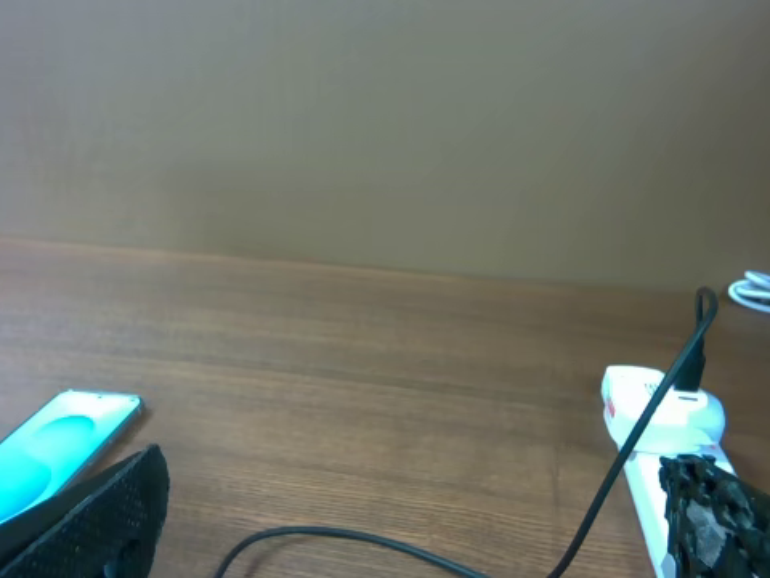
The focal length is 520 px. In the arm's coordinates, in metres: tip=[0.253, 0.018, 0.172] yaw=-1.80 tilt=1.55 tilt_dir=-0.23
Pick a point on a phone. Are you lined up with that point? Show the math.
Phone: at (44, 455)
Where the gripper would land if lowered vertically: below the picture
Offset right in the picture ≈ -0.235 m
Offset up in the picture ≈ 0.183 m
Picture right, in the arm's axes = (cos(yaw), sin(yaw)) = (cos(-1.80), sin(-1.80)) = (-0.227, -0.974)
Picture up, in the arm's axes = (-sin(yaw), cos(yaw)) = (0.974, -0.227)
Move = offset right * picture right + offset up * picture up = -0.235 * (-0.227, -0.974) + 0.183 * (0.974, -0.227) = (0.232, 0.187) m
Target = tip + move = (0.253, 0.018) + (0.232, 0.187) = (0.485, 0.205) m
Length of the move = sqrt(0.232^2 + 0.187^2) = 0.298 m
Lined up (within 0.02 m)? 0.298 >= 0.02, so no
